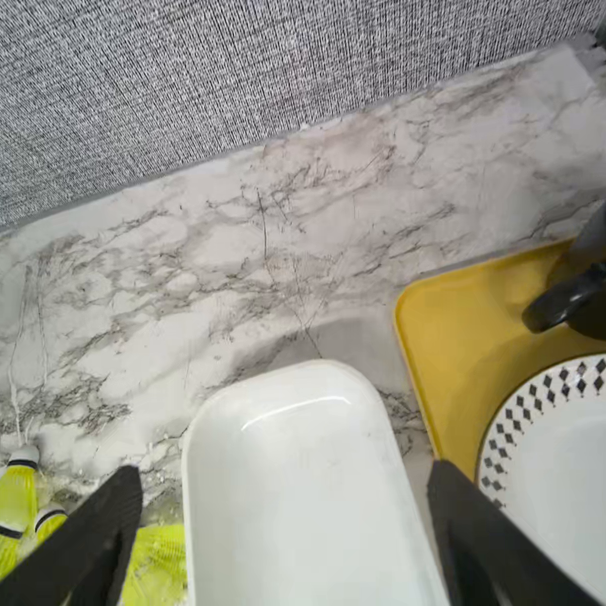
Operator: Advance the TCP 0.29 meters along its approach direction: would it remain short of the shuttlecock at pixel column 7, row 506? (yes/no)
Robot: no
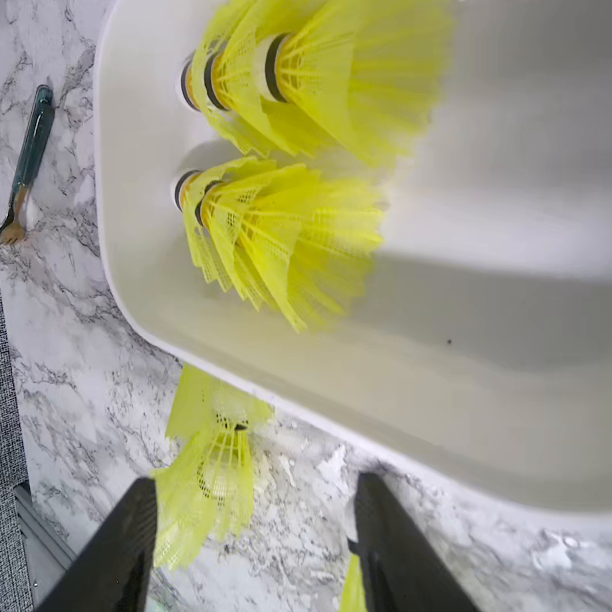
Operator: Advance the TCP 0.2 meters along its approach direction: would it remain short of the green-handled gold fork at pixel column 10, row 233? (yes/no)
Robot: yes
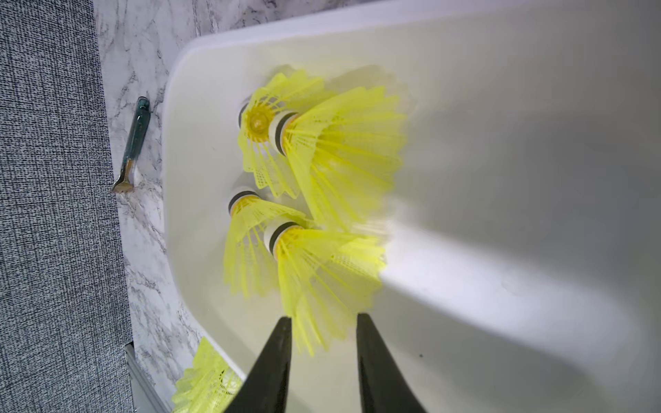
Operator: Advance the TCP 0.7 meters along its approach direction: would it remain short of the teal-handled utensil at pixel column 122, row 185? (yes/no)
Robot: no
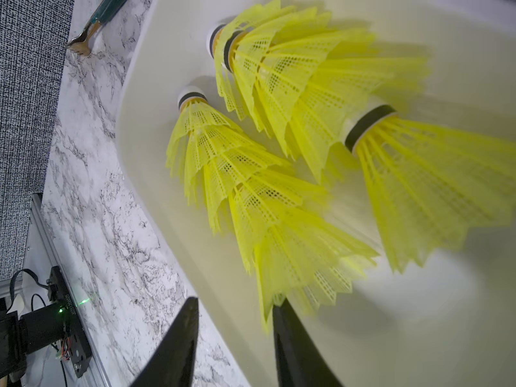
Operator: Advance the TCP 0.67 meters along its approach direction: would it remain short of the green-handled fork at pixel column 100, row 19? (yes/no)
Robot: no
